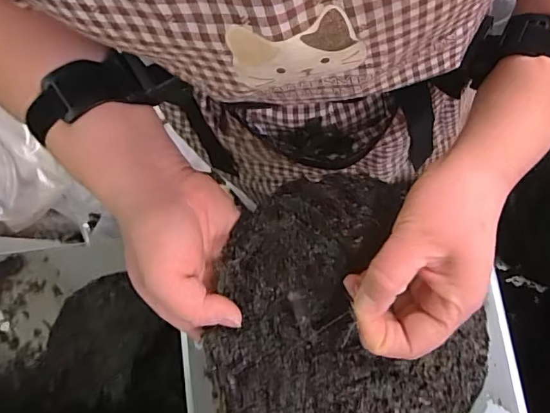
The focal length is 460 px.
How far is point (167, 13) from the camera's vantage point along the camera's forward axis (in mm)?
212

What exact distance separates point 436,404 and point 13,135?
132.5 cm

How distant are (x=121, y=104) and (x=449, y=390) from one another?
30.4 centimetres

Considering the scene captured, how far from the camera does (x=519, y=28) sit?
0.276m

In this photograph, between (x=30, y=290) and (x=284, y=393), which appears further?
(x=30, y=290)

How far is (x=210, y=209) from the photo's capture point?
0.349m

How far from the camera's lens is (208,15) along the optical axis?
0.209 metres

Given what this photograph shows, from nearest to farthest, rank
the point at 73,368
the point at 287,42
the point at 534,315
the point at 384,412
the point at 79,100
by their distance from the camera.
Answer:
the point at 287,42, the point at 384,412, the point at 79,100, the point at 534,315, the point at 73,368

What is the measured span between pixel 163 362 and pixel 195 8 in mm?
579

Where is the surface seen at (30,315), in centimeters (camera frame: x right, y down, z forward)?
(-32.4, 14.3, 76.3)

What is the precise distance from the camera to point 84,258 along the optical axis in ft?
2.560

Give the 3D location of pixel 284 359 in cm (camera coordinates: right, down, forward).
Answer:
(1.1, 9.8, 32.4)

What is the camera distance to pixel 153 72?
1.134 ft

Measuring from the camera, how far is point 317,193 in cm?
36.2

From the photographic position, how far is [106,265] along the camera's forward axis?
0.788 m

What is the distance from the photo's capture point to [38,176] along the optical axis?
1319 mm

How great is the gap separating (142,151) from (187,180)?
3.6 centimetres

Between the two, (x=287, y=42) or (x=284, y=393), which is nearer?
(x=287, y=42)

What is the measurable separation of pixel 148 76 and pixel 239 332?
7.41 inches

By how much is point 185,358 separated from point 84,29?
36.4 cm

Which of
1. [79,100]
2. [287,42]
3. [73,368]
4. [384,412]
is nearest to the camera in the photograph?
[287,42]

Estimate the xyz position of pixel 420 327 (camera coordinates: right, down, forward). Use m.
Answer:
(0.087, 0.070, 0.269)

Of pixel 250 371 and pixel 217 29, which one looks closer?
pixel 217 29
